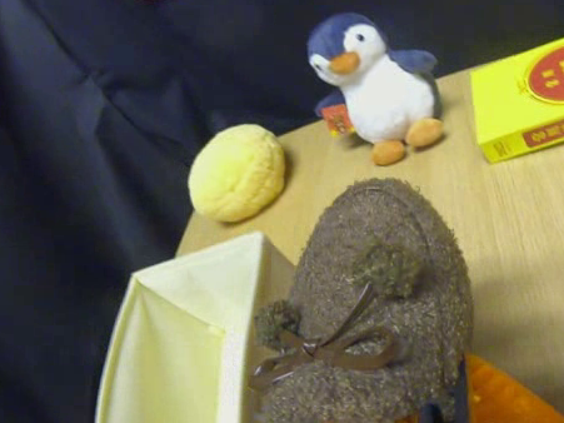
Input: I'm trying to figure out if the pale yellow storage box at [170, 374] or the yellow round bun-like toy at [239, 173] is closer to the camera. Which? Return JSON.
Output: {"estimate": "pale yellow storage box"}
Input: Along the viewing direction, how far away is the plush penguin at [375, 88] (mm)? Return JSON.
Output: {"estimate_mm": 508}
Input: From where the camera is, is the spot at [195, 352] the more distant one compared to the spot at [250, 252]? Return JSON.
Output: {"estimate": true}
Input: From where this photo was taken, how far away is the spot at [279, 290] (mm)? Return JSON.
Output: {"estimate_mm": 303}
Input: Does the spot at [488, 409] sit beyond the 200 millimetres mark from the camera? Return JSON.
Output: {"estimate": false}
